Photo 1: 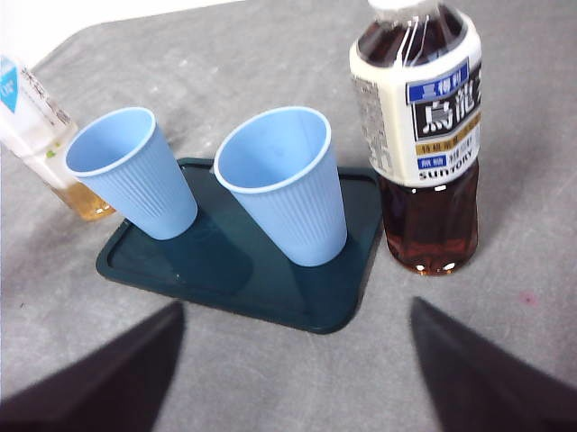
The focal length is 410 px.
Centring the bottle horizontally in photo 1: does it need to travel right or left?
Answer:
Left
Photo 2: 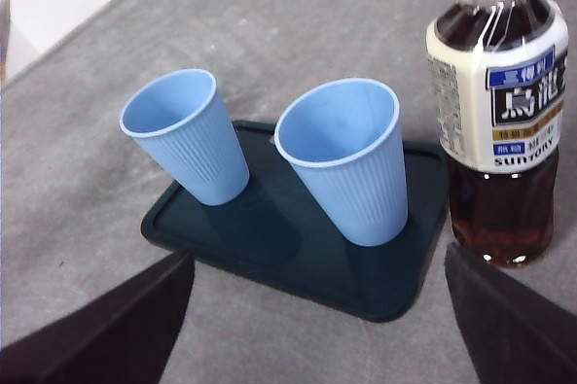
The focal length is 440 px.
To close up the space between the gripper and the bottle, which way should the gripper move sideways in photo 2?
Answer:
Right
